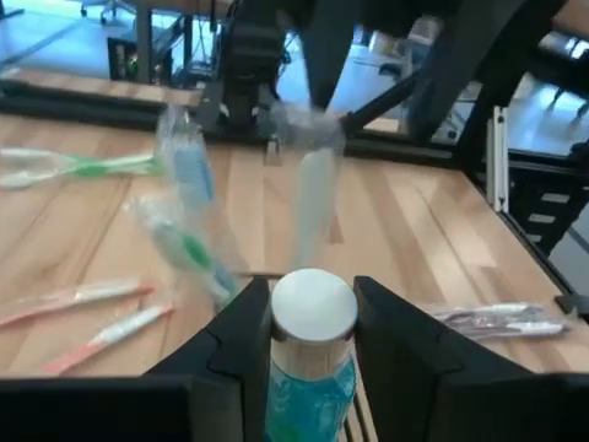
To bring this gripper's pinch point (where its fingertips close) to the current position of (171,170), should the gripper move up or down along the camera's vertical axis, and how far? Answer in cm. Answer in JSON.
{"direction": "up", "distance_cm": 4.0}

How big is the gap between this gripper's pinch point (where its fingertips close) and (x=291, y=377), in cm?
2.3

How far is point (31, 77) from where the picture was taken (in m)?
0.613

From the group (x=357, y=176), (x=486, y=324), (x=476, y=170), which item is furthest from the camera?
(x=476, y=170)

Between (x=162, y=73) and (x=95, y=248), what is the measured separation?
90.76 inches

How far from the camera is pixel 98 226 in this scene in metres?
0.386

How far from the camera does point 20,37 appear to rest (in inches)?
126.20

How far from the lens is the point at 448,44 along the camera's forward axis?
110 mm

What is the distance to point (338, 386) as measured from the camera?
10.8 cm

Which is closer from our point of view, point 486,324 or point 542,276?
point 486,324

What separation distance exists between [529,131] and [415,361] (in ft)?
12.383

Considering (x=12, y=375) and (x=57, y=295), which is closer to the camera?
(x=12, y=375)

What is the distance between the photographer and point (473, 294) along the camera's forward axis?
0.407 meters

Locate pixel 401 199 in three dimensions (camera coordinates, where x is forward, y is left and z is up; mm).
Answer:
(536, -142, 28)

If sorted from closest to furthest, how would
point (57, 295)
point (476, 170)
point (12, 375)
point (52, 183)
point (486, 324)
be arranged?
point (12, 375)
point (57, 295)
point (486, 324)
point (52, 183)
point (476, 170)

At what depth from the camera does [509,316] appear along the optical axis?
1.241 feet

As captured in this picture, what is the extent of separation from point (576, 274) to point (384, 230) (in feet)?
6.423

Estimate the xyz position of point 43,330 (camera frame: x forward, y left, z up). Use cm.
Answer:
(28.3, 18.6, -8.1)

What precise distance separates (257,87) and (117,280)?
0.343 m

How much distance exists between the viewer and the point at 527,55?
17.0 centimetres

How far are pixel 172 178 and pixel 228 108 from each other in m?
0.434

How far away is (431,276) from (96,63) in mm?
3368

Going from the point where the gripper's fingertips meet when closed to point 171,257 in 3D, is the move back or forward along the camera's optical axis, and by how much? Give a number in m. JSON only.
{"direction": "forward", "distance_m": 0.032}

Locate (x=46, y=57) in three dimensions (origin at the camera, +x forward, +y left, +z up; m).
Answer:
(2.940, 1.903, 1.254)

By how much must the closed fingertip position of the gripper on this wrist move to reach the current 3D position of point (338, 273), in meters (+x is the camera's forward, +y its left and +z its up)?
(0.286, -0.037, -0.032)

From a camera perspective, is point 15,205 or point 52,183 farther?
point 52,183

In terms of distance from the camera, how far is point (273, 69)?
53.5cm
